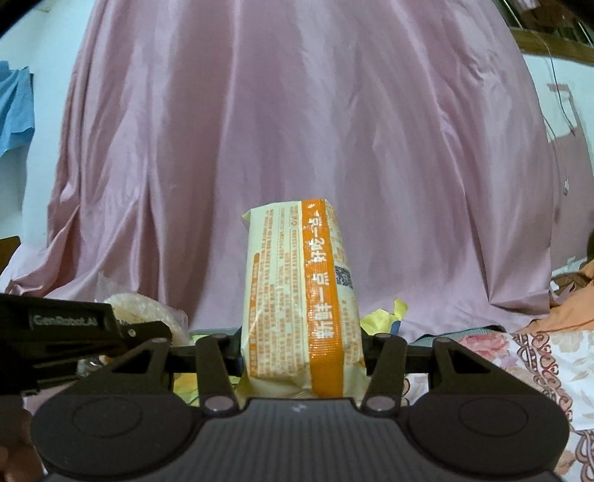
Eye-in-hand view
What's the depth of the spot at column 429, row 200 in this frame?
A: 29 centimeters B: 62 centimeters C: 92 centimeters D: 42 centimeters
-> D: 42 centimeters
Could you estimate how far the spot at column 145, row 110 is from the camera?
A: 93 centimeters B: 45 centimeters C: 22 centimeters
-> B: 45 centimeters
Looking at this photo, would you say the spot at column 308, row 71 is nearer to the camera than the spot at column 119, row 73?
A: No B: Yes
-> B: Yes
how far away is the spot at column 292, row 146 from the camera in this shot
A: 41 centimeters B: 19 centimeters
-> A: 41 centimeters
